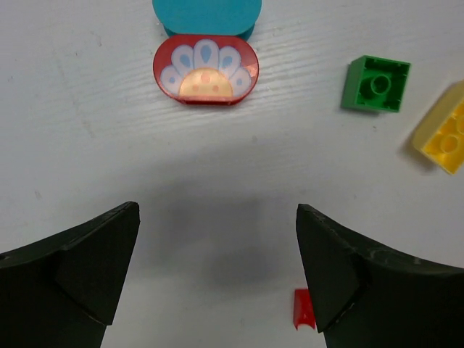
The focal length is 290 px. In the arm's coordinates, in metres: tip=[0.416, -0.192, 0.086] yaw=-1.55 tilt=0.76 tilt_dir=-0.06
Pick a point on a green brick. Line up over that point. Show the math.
Green brick: at (375, 80)
Going straight down, the gripper lands at: (213, 187)
Gap right in the image ~ 0.110 m
Gap up in the image ~ 0.076 m
Image right, in the arm's axes = (cos(yaw), sin(yaw)) = (cos(-1.55), sin(-1.55)) = (0.021, -1.000)
Image up, in the arm's axes = (-sin(yaw), cos(yaw)) = (1.000, 0.021)
Move = gap right * image right + gap up * image up = 0.110 * (0.021, -1.000) + 0.076 * (1.000, 0.021) = (0.078, -0.108) m
Goal = tip + move = (0.416, -0.192) + (0.078, -0.108) = (0.494, -0.300) m
Distance to move = sqrt(0.078**2 + (-0.108)**2) = 0.133 m
Lined up before moving (within 0.02 m)? 0.133 >= 0.02, so no
